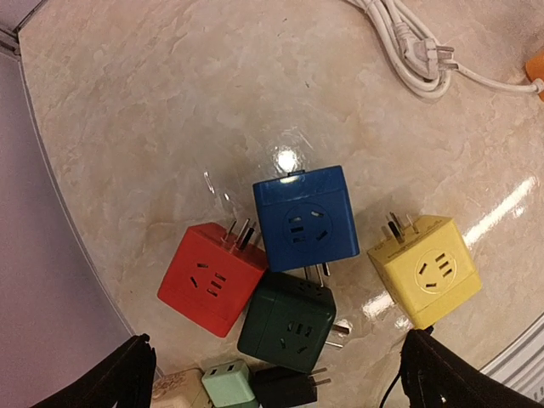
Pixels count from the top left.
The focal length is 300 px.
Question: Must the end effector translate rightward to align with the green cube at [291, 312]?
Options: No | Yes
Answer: Yes

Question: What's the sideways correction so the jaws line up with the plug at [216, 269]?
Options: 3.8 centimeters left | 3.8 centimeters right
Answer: 3.8 centimeters left

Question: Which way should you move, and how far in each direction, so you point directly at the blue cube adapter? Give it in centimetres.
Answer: 1.9 centimeters right, 0.1 centimeters up

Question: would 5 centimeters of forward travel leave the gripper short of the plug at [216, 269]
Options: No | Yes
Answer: Yes

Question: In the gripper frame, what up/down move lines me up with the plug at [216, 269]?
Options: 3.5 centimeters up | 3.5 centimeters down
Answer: 3.5 centimeters down

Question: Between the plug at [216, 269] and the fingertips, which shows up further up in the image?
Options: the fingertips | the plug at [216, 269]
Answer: the plug at [216, 269]

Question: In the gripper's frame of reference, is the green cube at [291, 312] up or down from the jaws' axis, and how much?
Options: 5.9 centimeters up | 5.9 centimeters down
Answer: 5.9 centimeters down

